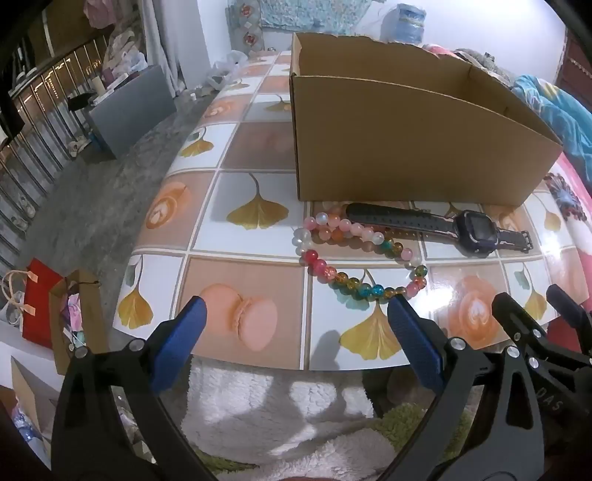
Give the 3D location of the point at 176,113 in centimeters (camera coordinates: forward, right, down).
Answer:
(123.8, -83.4, -83.9)

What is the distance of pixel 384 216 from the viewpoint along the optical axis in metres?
0.176

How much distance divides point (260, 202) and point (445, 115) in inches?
6.52

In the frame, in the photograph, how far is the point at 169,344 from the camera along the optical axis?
6.8 cm

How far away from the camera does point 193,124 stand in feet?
3.700

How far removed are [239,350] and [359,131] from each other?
0.166 m

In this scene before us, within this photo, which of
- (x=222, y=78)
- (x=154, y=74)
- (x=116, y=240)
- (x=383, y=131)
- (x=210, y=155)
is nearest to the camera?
(x=383, y=131)

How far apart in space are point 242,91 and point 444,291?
41.0 cm

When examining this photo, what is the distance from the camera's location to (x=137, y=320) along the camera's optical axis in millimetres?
141

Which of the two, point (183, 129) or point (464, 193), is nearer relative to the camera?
point (464, 193)

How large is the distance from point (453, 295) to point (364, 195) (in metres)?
0.115

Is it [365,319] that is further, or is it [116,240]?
[116,240]

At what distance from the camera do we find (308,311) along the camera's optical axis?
0.151 m

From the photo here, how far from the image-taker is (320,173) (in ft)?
0.553

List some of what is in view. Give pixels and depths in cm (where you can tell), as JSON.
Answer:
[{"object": "coloured bead bracelet", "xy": [355, 259]}, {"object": "grey box", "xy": [130, 111], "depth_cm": 94.1}, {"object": "dark purple smartwatch", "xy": [476, 231], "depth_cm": 16.1}, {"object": "open cardboard box", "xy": [407, 141], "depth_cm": 13.5}]

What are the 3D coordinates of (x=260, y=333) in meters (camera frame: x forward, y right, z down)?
(0.143, -0.026, 0.067)

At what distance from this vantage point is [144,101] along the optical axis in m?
1.000

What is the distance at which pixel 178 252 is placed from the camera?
173 millimetres
